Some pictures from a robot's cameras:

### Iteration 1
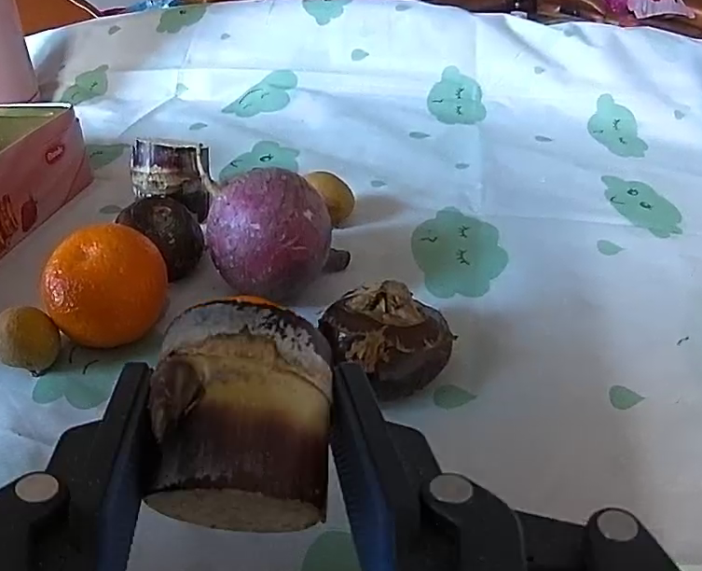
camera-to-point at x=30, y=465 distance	6.0 inches
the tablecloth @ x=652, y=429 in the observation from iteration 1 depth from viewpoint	6.6 inches

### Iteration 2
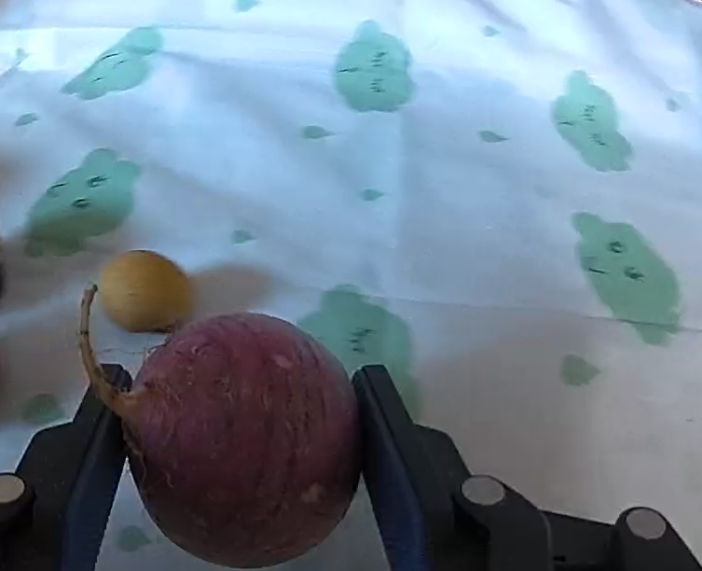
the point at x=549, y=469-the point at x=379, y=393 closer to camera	the point at x=379, y=393

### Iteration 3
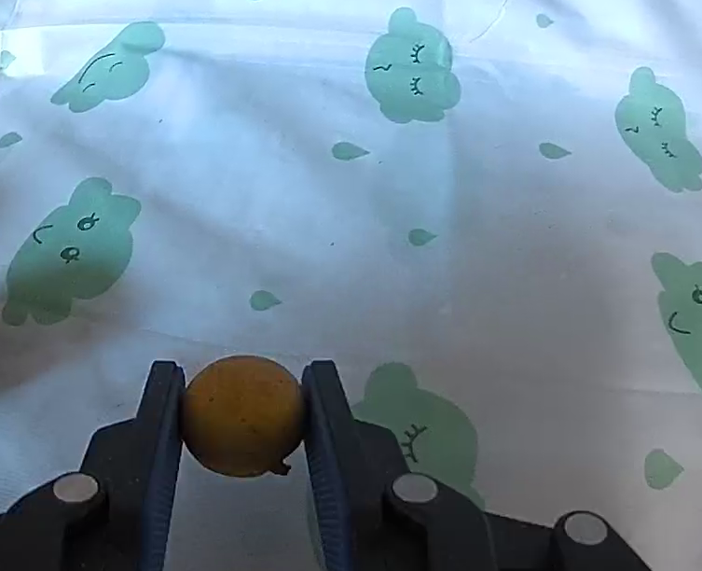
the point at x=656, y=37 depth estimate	9.2 inches
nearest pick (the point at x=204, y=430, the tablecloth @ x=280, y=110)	the point at x=204, y=430

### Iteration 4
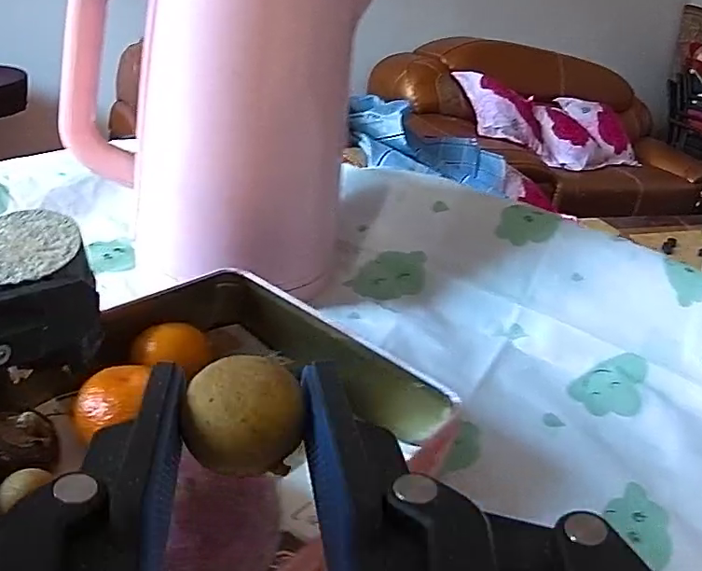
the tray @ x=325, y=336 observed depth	10.7 inches
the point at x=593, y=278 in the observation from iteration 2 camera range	7.9 inches
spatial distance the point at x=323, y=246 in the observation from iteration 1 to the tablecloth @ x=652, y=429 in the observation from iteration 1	5.3 inches
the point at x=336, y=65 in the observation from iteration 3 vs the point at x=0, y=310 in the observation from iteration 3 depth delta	3.6 inches
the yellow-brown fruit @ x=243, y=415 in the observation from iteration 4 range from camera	4.1 inches
